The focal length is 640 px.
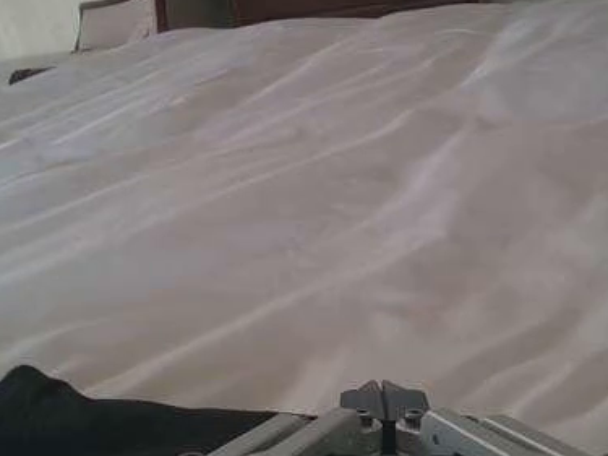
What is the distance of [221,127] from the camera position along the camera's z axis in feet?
2.246

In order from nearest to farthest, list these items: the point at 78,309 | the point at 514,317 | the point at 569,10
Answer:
the point at 514,317 < the point at 78,309 < the point at 569,10

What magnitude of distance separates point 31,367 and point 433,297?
0.678 ft

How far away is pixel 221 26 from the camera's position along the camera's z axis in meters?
3.201

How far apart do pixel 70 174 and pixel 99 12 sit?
11.009 feet

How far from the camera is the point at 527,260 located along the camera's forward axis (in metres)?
0.337

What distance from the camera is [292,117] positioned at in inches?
26.45

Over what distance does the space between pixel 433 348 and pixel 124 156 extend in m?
0.447

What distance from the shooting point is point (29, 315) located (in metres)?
0.387

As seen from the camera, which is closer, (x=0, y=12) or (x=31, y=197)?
(x=31, y=197)

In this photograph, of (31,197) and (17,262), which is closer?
(17,262)

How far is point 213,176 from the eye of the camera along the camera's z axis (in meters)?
0.544

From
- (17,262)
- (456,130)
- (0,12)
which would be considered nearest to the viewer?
(17,262)

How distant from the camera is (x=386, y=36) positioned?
1027 millimetres

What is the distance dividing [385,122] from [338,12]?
237.0 centimetres

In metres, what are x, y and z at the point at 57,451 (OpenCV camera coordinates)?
(-0.101, 0.093, 0.265)

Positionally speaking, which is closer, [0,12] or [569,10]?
[569,10]

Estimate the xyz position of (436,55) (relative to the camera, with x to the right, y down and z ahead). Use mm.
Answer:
(177, -228, 844)

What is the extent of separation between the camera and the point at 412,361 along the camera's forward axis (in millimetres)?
281

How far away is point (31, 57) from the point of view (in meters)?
3.847

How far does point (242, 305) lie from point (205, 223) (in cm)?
11.6

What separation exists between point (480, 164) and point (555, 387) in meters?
0.256

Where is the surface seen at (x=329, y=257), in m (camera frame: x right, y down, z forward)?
(0.016, 0.018, 0.388)
